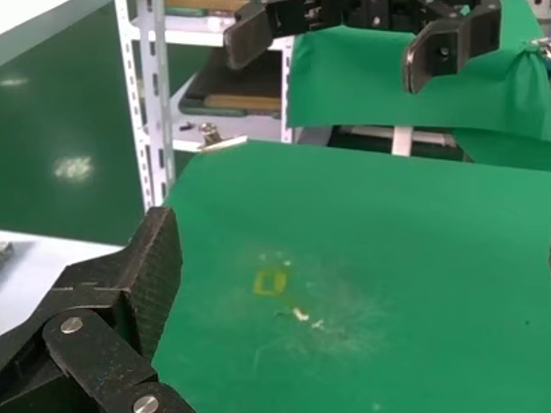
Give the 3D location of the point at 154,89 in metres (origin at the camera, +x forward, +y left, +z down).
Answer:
(0.700, 0.140, -0.138)

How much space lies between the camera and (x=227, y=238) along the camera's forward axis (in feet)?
2.218

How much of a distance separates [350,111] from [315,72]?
138mm

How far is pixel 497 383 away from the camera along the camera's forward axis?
0.517 metres

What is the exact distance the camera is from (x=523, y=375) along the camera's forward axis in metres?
0.524

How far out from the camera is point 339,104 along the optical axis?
1500mm

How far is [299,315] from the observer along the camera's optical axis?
583mm

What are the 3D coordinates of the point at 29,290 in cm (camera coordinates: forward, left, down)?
(76.9, 30.8, 10.6)

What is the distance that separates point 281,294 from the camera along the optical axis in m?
0.604

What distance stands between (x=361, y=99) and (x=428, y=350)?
1.035 m

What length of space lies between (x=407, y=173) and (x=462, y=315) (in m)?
0.265

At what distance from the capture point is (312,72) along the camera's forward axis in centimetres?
146.6

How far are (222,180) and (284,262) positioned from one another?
17.7 cm

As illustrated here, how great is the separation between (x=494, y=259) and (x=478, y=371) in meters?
0.167

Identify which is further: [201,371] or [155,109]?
[155,109]

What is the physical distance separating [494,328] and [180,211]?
0.379 metres

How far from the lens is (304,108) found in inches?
59.68

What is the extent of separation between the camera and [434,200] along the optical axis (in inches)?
29.39

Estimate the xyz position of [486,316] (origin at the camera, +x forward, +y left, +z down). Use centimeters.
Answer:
(58.4, -21.5, 11.2)
